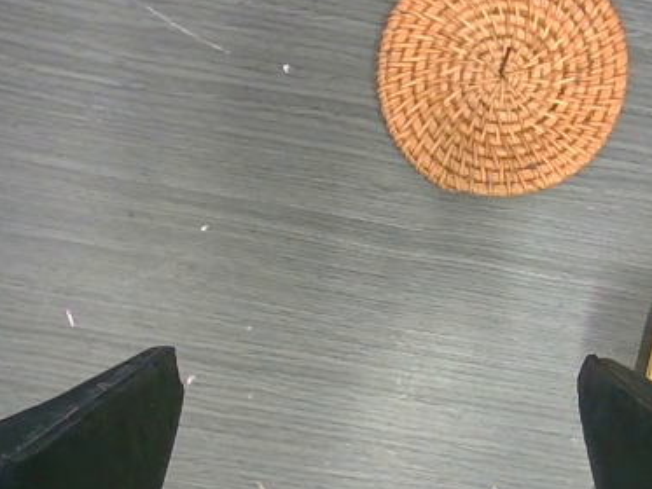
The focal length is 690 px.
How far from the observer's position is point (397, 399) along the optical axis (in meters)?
0.29

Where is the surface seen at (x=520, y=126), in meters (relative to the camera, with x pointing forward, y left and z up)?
(0.271, -0.077, 0.047)

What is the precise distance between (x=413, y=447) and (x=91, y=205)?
0.557 feet

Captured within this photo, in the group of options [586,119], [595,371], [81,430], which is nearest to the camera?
[81,430]

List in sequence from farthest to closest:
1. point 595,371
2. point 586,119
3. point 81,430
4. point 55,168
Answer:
point 55,168
point 586,119
point 595,371
point 81,430

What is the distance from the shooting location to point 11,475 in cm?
8.4

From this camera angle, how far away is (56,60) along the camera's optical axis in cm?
28.6

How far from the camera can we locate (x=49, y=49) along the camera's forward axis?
28.6 cm

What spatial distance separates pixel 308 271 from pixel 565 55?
13.5 cm

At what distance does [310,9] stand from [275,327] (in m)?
0.13

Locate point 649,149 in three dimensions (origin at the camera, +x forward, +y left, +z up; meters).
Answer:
(0.273, -0.133, 0.039)

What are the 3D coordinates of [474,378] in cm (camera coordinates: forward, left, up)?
(28.8, -6.4, -5.8)

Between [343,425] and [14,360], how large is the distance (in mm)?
143

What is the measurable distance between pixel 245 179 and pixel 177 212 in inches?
1.24

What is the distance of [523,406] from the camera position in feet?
0.94

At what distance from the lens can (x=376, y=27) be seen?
0.905ft

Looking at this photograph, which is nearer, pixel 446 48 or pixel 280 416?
pixel 446 48

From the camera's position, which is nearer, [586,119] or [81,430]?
[81,430]

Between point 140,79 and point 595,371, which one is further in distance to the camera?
point 140,79

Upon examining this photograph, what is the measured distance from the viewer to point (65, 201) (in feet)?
0.96

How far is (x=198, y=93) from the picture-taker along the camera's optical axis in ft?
0.93

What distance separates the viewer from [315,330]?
29.0 cm

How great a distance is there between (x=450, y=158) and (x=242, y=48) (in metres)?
0.09
